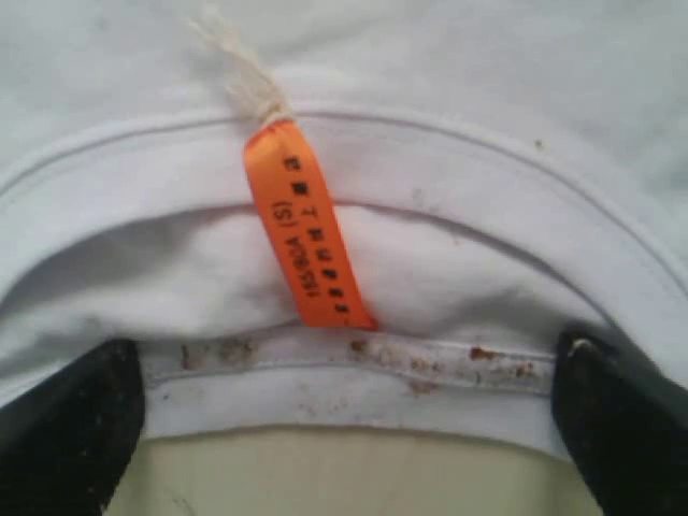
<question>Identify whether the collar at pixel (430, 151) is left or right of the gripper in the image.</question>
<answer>Confirmed: right.</answer>
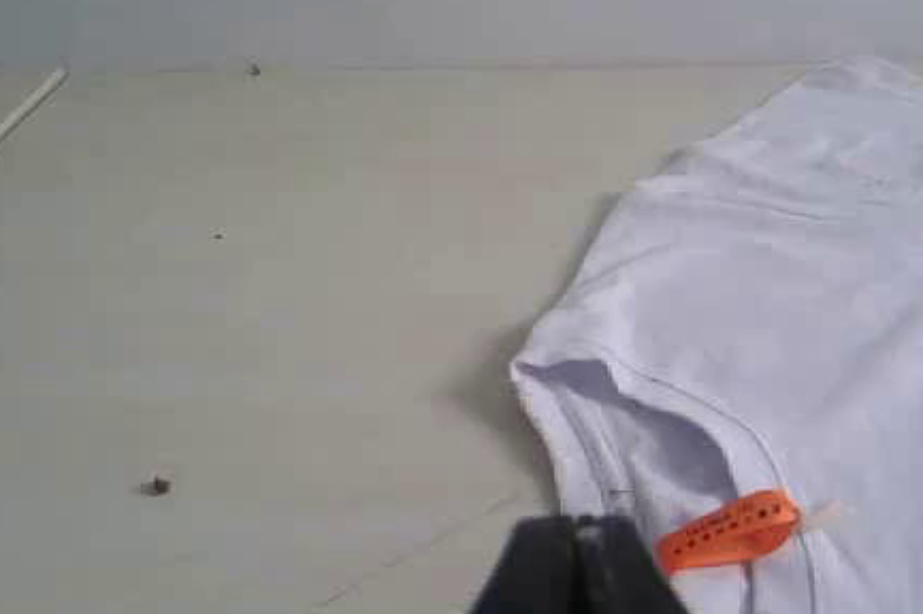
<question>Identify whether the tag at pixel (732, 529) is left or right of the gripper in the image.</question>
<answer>Confirmed: right.</answer>
